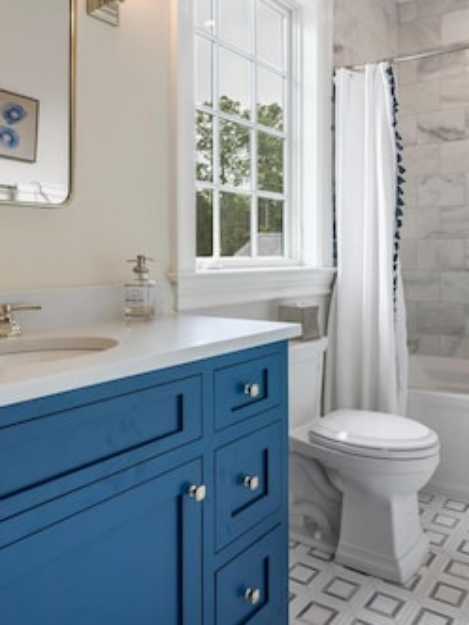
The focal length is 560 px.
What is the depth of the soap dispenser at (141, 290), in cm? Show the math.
Edges: (140, 254), (139, 320)
True size: about 18.3 cm
Size in the image = sqrt((140 - 139)^2 + (320 - 254)^2) = 66 px
Distance = focal length * true size / size in the image = 560 * 18.3 / 66 = 155.3 cm
